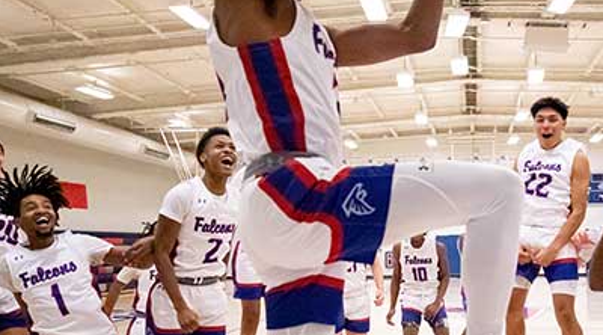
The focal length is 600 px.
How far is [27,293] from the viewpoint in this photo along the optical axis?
11.6 feet

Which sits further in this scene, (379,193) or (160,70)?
(160,70)

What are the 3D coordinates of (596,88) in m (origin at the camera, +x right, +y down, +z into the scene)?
(8.36, -2.29, 16.02)

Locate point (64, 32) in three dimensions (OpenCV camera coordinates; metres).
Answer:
(-4.88, -2.83, 14.55)

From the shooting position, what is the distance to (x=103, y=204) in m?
23.4

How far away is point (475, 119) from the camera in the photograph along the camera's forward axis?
2136 centimetres

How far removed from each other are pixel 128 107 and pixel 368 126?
25.2 ft

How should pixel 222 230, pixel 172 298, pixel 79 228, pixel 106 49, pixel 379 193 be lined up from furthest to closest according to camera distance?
pixel 79 228 > pixel 106 49 > pixel 222 230 > pixel 172 298 > pixel 379 193

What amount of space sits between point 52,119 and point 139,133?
6.56 m

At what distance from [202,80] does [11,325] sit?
13012mm

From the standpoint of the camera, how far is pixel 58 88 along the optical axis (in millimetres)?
18536

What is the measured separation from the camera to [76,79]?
17.7 m

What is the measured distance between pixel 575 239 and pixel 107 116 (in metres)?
18.3

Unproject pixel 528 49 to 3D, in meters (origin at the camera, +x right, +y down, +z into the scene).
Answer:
(4.79, -2.51, 12.22)

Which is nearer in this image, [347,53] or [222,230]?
[347,53]

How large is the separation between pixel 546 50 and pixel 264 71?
1181cm

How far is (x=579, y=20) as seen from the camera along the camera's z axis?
1205 cm

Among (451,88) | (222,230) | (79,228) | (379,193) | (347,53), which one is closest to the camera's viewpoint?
(379,193)

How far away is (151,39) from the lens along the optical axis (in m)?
14.4

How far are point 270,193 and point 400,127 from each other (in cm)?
2089

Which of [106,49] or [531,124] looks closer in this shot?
[106,49]

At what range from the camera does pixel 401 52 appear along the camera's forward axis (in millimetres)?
2267

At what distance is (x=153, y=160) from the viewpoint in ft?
76.3
